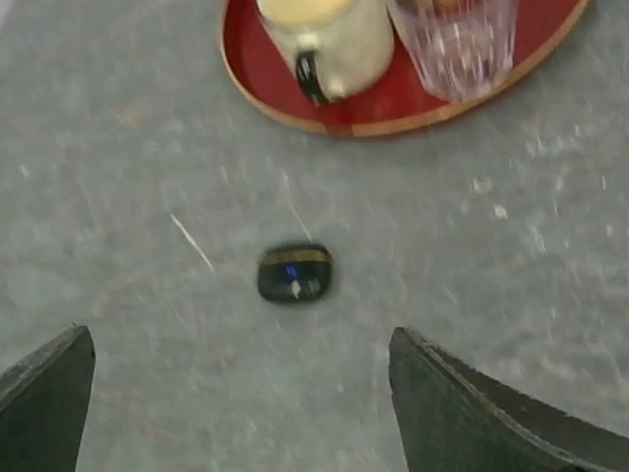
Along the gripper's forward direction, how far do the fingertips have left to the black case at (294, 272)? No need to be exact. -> about 7 in
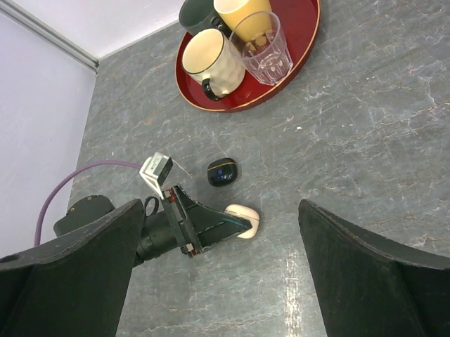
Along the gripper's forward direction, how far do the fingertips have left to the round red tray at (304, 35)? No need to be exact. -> about 15 in
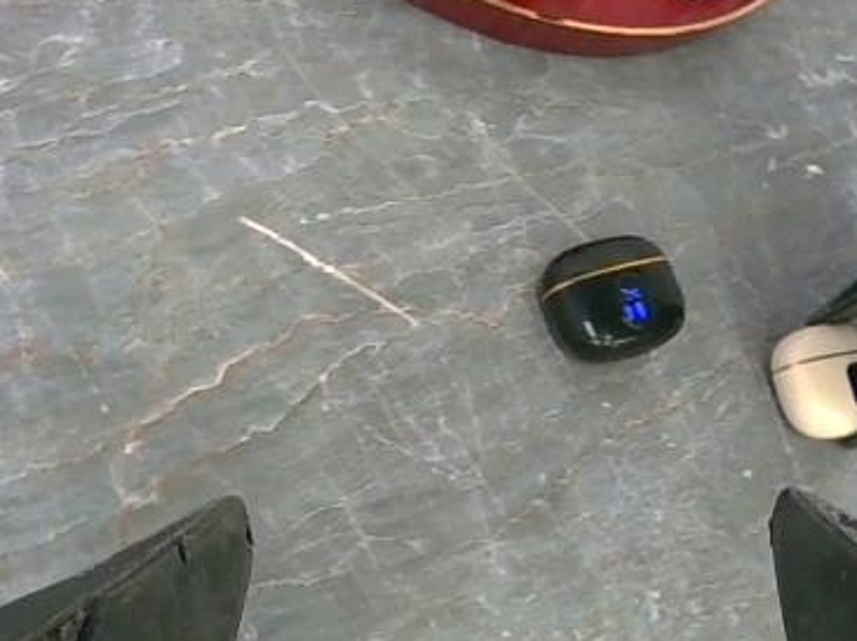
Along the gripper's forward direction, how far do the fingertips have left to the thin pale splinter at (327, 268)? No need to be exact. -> about 6 in
